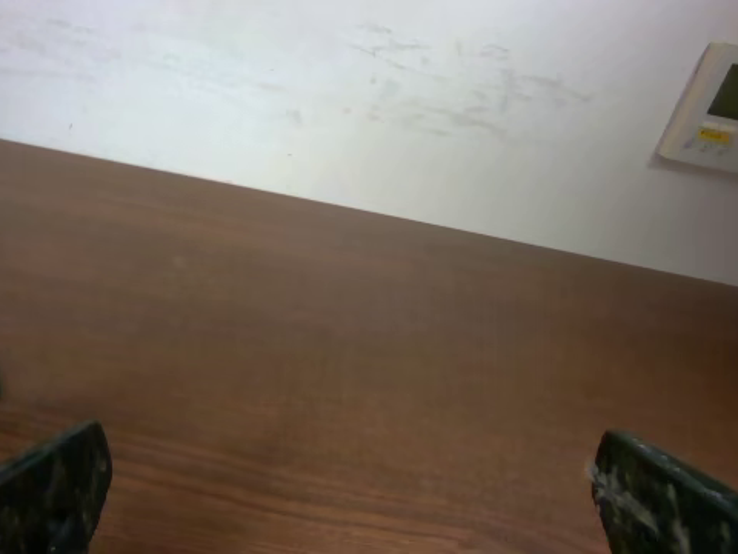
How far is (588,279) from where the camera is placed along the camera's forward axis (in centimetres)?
60.3

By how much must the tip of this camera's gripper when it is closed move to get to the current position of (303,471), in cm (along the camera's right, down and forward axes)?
(-3.5, 7.8, 19.4)

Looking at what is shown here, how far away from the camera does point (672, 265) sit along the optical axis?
2.196 feet

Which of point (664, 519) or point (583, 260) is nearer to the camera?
point (664, 519)

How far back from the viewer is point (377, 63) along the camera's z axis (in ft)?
1.80

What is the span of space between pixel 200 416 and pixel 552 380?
0.913ft

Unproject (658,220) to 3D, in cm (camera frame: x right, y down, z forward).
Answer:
(36.7, -7.1, 63.8)

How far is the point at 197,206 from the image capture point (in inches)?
21.78

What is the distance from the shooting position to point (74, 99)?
1.880 ft

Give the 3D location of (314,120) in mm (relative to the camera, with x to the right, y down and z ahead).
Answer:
(-64, -183, 582)

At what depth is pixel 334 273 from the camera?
0.49 meters

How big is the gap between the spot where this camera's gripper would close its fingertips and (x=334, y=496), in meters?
0.20

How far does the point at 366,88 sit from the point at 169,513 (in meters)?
0.47

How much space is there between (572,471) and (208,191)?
0.48 meters

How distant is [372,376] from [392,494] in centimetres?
10.0

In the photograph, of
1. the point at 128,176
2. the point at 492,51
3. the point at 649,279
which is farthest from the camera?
the point at 649,279

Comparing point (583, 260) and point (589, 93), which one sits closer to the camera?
point (589, 93)

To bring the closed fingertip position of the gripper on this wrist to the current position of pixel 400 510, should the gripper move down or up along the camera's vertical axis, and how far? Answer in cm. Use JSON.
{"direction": "down", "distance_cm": 9.6}

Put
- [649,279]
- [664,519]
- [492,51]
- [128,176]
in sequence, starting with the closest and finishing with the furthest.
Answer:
1. [664,519]
2. [492,51]
3. [128,176]
4. [649,279]

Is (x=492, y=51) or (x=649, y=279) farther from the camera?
(x=649, y=279)

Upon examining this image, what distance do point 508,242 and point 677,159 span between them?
0.21 m

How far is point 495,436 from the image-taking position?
0.35 meters

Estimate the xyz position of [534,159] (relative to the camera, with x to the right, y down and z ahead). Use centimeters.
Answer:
(19.7, -14.1, 60.1)

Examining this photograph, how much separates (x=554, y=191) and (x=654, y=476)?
1.935ft

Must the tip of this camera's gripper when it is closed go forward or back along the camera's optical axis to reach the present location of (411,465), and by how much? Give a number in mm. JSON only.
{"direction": "forward", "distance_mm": 215}

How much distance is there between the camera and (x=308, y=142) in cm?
59.5

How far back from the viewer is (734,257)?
0.66 m
